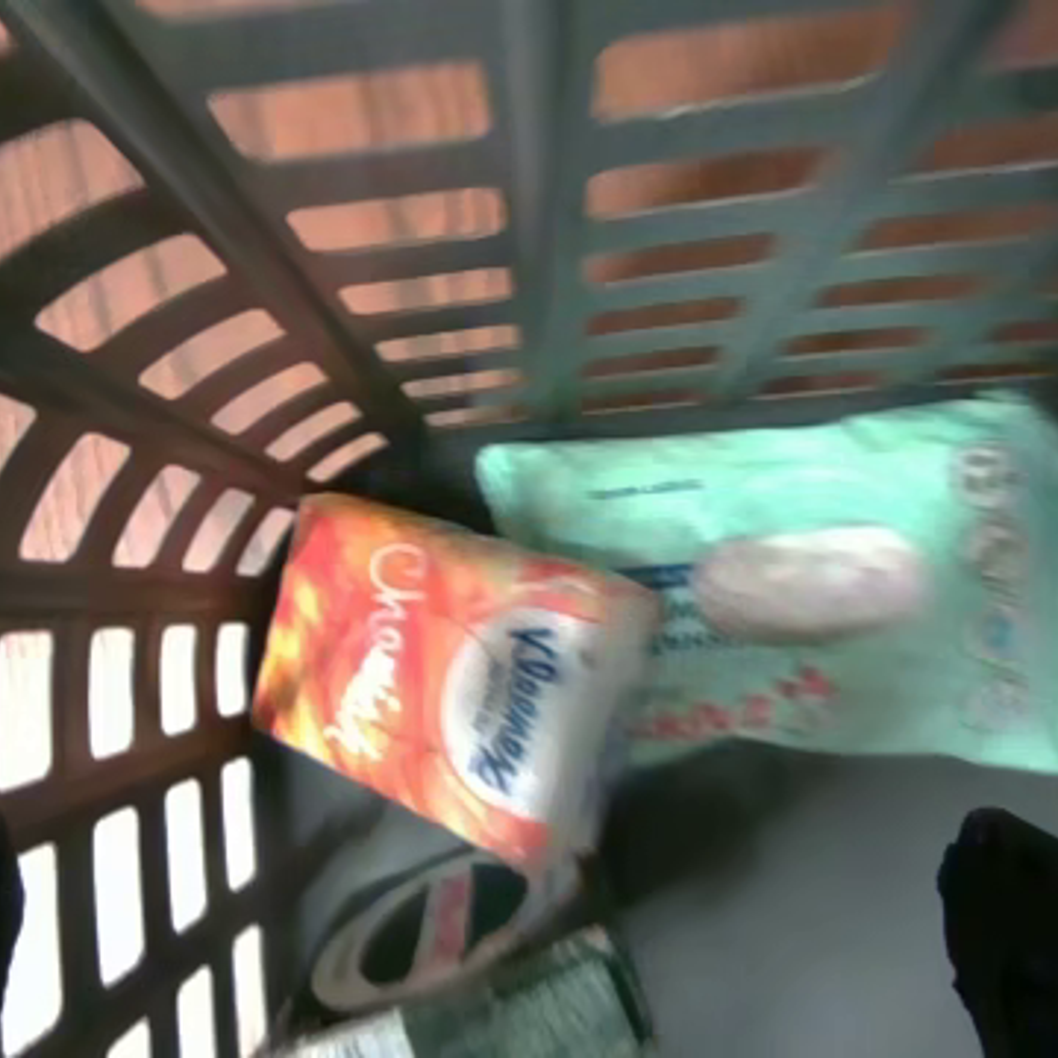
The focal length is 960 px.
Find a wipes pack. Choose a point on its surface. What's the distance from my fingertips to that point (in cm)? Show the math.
Where the fingertips would meet: at (459, 870), depth ≈ 9.5 cm
Wipes pack: at (871, 559), depth ≈ 18.9 cm
Ahead = object depth - fingertip depth = 18.9 - 9.5 = 9.4 cm
Right of the fingertips ≈ 8.1 cm
Down from the fingertips ≈ -2.8 cm
Total distance = sqrt(ahead^2 + right^2 + down^2) = sqrt(9.4^2 + 8.1^2 + (-2.8)^2) = 12.7 cm
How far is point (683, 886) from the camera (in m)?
0.21
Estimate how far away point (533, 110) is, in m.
0.09
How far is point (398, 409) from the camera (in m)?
0.18
